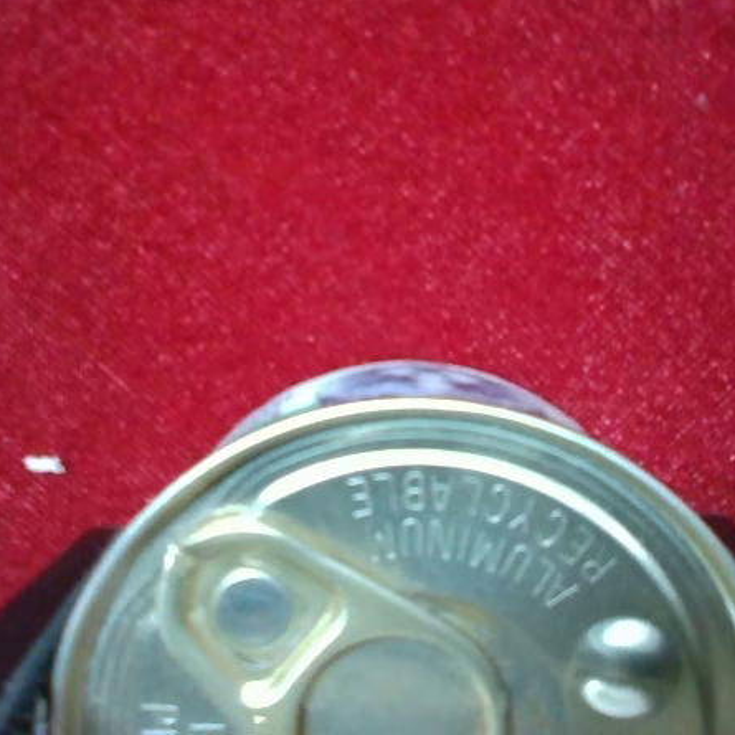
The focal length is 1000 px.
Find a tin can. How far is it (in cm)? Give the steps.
Pixel: (407, 552)
Edges: (113, 548), (722, 548)
Span in the image = 722 - 113 = 609 px
Real span ≈ 5.2 cm
Distance from the camera = focal length * real span / span in the image = 1000 * 5.2 / 609 = 8.5 cm
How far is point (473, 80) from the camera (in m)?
0.12
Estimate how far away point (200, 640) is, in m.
0.09
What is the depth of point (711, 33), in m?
0.12
